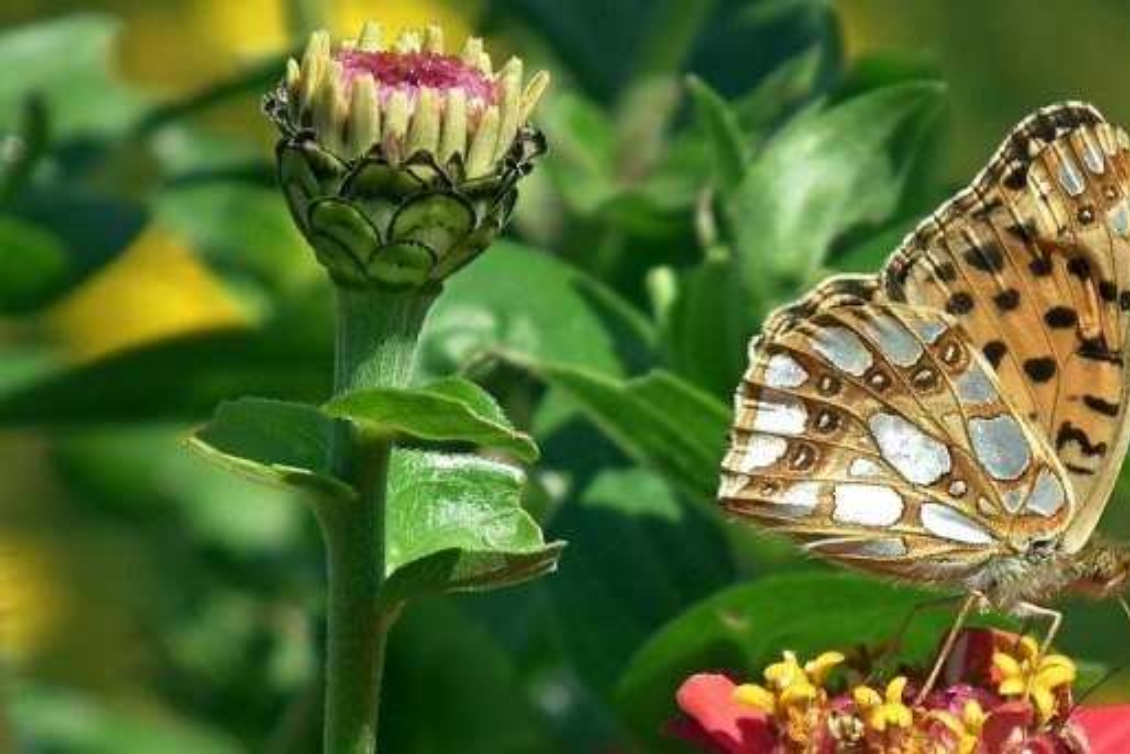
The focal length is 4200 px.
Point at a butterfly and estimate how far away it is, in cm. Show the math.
Pixel: (966, 383)
Edge pixels: (838, 563), (1128, 137)
Apparent size = √((1128 − 838)² + (563 − 137)²) = 515 px
True size ≈ 2.7 cm
Distance = focal length × true size / apparent size = 4200 × 2.7 / 515 = 22.0 cm
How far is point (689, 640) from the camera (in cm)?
21.6
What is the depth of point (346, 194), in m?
0.182
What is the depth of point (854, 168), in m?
0.227
